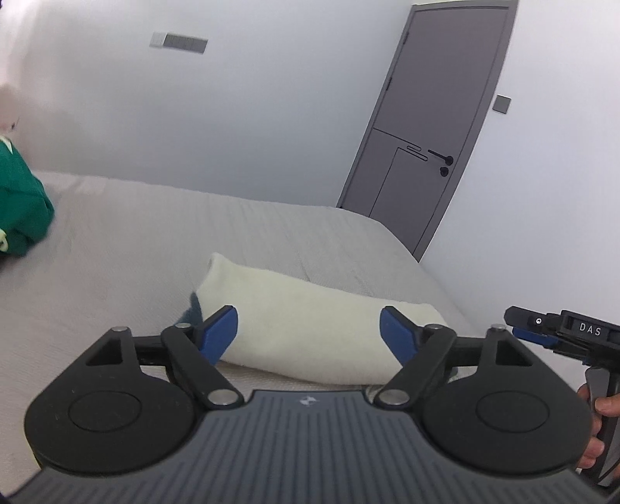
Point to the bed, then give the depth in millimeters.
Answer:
(135, 240), 571 millimeters

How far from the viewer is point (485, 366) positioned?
0.07 m

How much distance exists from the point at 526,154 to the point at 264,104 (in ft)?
5.12

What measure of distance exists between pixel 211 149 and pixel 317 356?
65.11 inches

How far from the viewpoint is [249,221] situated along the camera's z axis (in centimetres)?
83.6

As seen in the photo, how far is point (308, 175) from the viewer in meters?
2.12

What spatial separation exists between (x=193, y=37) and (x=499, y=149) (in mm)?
1818

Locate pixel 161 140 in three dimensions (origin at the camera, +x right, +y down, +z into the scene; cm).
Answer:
(-96.8, -67.9, 155.8)

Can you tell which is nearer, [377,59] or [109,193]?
[109,193]

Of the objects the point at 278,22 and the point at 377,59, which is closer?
the point at 278,22

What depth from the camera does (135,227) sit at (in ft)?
2.00

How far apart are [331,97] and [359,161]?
557 millimetres

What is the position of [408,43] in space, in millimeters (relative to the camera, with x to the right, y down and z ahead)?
(711, -1542, 1702)

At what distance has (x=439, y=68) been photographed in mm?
1472

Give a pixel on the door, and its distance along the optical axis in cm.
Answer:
(434, 128), 154.2 cm

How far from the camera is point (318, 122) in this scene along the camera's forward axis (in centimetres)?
192.8

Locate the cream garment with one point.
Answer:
(310, 333)

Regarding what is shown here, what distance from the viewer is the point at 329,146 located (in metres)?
2.06

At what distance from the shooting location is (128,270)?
19.23 inches

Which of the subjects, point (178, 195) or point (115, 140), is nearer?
point (178, 195)
